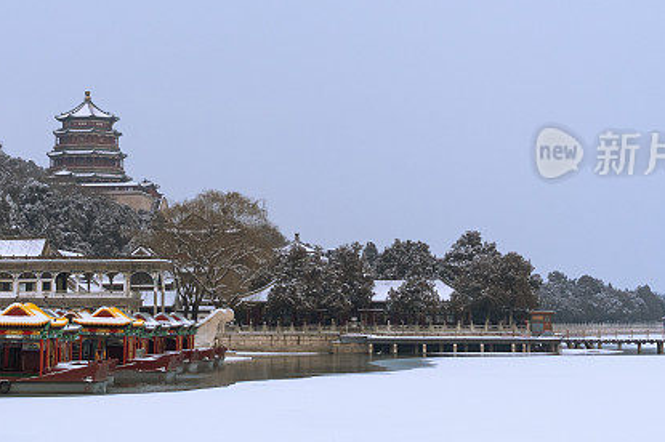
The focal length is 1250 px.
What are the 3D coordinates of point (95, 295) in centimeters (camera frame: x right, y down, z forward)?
(-1480, 466, 7737)

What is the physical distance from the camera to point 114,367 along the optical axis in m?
48.2

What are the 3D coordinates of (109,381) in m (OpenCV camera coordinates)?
(-7.88, 5.69, 44.01)

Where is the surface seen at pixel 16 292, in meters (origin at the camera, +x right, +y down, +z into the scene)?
(-19.90, 4.52, 77.84)

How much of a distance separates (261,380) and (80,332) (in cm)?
709

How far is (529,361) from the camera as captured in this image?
69061 millimetres

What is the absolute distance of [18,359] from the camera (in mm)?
41243

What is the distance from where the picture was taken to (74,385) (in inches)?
1607

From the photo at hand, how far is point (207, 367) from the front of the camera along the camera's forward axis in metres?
57.9

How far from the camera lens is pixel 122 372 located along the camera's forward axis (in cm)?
4843

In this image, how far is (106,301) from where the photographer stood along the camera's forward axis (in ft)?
255

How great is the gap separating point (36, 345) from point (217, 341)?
3693 cm

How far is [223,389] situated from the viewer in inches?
1659

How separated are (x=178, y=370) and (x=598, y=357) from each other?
34266mm

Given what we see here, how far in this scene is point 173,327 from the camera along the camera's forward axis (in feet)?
190
